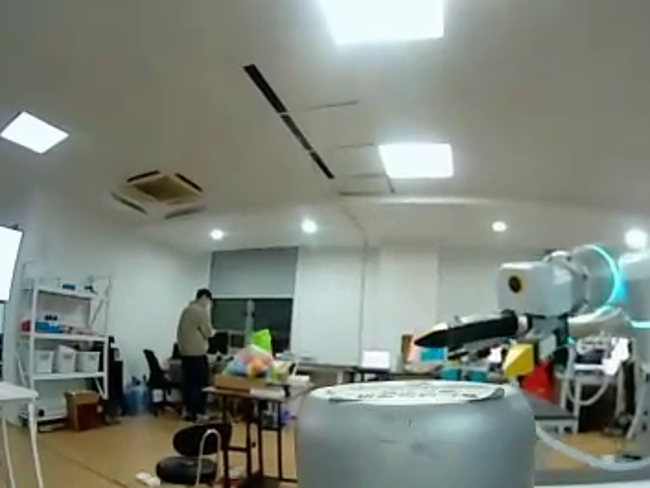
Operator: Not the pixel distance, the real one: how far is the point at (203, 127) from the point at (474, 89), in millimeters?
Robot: About 1992 mm
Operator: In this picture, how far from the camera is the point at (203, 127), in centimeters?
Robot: About 293.5 cm
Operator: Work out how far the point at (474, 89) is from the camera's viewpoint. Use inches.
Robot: About 89.1 in
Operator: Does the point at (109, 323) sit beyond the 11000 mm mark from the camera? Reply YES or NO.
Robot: NO
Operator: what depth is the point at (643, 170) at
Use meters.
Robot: About 2.512 m
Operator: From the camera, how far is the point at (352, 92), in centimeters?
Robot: About 249.4 cm
